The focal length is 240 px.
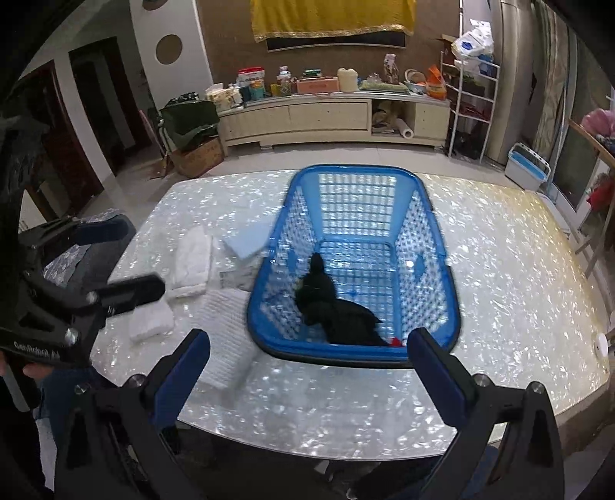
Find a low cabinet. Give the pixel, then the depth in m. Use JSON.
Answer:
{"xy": [331, 115], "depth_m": 1.347}

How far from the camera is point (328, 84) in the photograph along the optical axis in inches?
46.08

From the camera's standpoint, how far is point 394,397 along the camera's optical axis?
24.2cm

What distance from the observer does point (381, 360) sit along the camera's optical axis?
15.6cm

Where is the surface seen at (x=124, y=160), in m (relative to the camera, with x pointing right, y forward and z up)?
(-2.750, 2.458, 1.517)

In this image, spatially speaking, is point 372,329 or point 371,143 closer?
point 372,329

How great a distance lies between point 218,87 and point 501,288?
1.857 metres

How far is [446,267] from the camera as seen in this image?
7.57 inches

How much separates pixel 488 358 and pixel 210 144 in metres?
1.814

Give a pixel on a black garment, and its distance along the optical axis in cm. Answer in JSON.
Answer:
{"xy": [338, 315], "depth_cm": 23.7}

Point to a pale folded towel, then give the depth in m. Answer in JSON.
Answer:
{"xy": [227, 339], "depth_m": 0.283}

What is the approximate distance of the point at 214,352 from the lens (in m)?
0.275

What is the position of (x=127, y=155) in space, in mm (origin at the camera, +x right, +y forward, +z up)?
(-2781, 2541, 1634)

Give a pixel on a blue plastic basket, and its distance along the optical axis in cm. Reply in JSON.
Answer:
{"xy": [358, 170], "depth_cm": 30.3}

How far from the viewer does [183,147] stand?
4.214 feet

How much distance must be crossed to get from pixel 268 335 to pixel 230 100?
64.95 inches

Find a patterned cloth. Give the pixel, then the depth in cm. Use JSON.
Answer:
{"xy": [236, 279], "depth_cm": 36.9}

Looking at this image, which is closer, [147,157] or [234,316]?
[234,316]

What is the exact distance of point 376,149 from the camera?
1.459 metres

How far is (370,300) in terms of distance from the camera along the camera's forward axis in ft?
1.071

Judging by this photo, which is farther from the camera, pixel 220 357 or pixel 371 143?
pixel 371 143

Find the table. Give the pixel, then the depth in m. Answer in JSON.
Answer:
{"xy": [500, 289], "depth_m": 0.305}

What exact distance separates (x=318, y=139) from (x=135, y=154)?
9.167 feet
